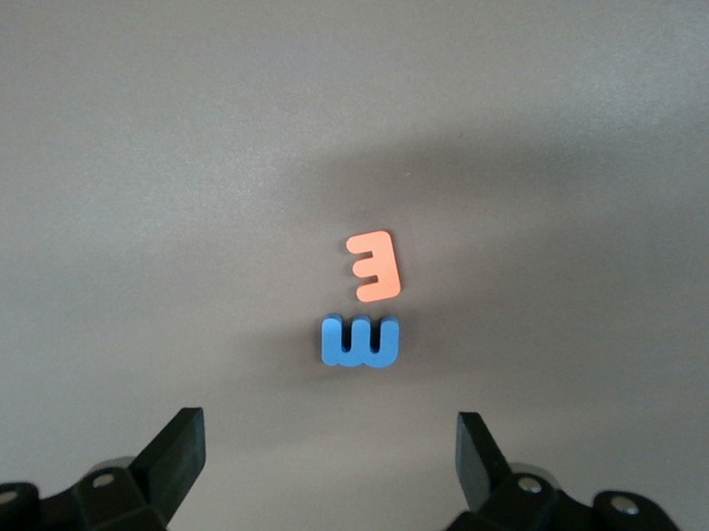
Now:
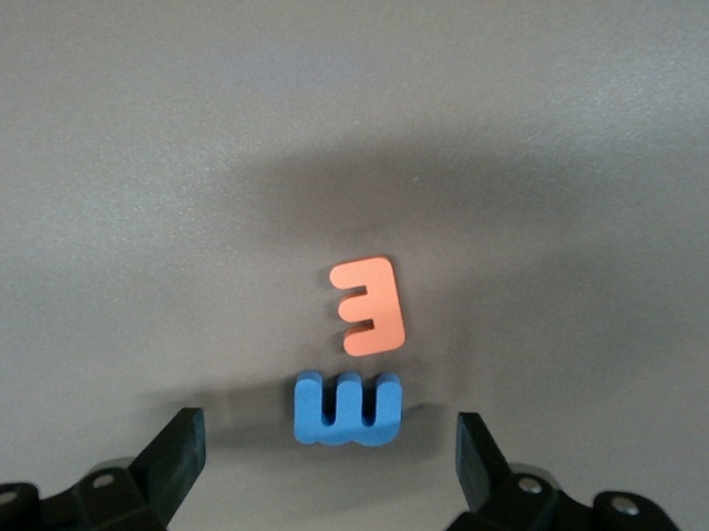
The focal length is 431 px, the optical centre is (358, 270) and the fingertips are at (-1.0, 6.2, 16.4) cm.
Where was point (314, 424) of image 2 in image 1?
[336, 351]
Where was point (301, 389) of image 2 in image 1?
[326, 327]
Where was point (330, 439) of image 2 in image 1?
[348, 362]
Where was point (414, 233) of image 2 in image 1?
[407, 214]
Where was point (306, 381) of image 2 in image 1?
[330, 320]
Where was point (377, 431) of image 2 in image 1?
[381, 357]
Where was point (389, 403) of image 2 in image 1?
[389, 337]
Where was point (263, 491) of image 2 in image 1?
[300, 401]
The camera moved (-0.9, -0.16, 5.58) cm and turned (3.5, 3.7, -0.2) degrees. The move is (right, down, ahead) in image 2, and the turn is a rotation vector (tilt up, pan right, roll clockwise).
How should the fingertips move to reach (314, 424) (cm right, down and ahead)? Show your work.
In image 1: (336, 351)
Lens distortion: small
Without the rotation = (336, 351) rotated by (-3.5, -3.7, 0.2) degrees = (307, 379)
Disparity in y = 379 - 424 = -45 px
Pixels from centre = 379 - 270 = 109 px
Depth = (focal length * move down - pixels from centre * move ahead) / disparity = (431 * (-0.16) - 109 * 5.58) / (-45) = (-68.96 - 608.22) / (-45) = -677.18 / (-45) = 15.0 cm
Right of the camera = (x - centre x) * depth / focal length = (314 - 358) * 15.0 / 431 = -1.5 cm
Down from the camera = (y - centre y) * depth / focal length = (424 - 270) * 15.0 / 431 = 5.4 cm
From the fingertips = (right, down, depth) - fingertips = (-1.5, 5.4, 15.0) - (-1.0, 6.2, 16.4) = (-0.5, -0.8, -1.4) cm
Would closing now pinch that exact spot? yes
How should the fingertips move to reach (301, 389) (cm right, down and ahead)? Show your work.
In image 1: (326, 327)
Lens distortion: small
Without the rotation = (326, 327) rotated by (-3.5, -3.7, 0.2) degrees = (297, 354)
Disparity in y = 354 - 389 = -35 px
Pixels from centre = 354 - 270 = 84 px
Depth = (focal length * move down - pixels from centre * move ahead) / disparity = (431 * (-0.16) - 84 * 5.58) / (-35) = (-68.96 - 468.72) / (-35) = -537.68 / (-35) = 15.4 cm
Right of the camera = (x - centre x) * depth / focal length = (301 - 358) * 15.4 / 431 = -2.0 cm
Down from the camera = (y - centre y) * depth / focal length = (389 - 270) * 15.4 / 431 = 4.3 cm
From the fingertips = (right, down, depth) - fingertips = (-2.0, 4.3, 15.4) - (-1.0, 6.2, 16.4) = (-1.0, -1.9, -1.0) cm
Would closing now pinch that exact spot? no
